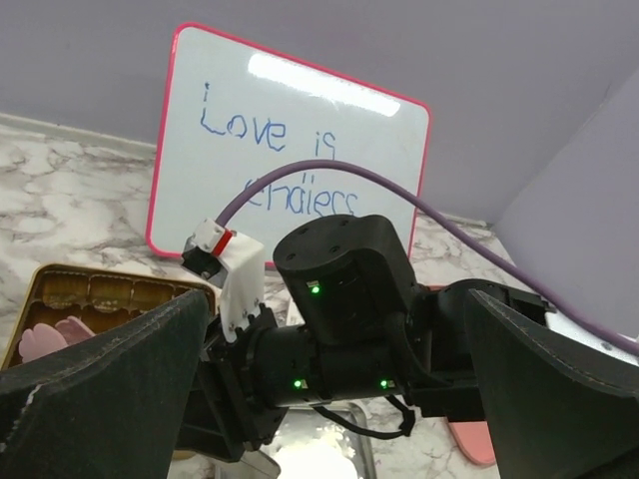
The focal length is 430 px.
[request] How much further away from here is point (545, 152) than point (235, 286)? Answer in millimetres.
[reply] Close to 677 mm.
[request] How much further away from here is point (476, 276) than point (404, 303)? Answer in millimetres.
[reply] Close to 661 mm.
[request] How much further away from here is point (559, 115) than point (403, 299)? Answer in millimetres.
[reply] Close to 659 mm.
[request] What's the z-distance of point (374, 345) from the camera? Answer in millimetres.
[reply] The depth is 268 mm.
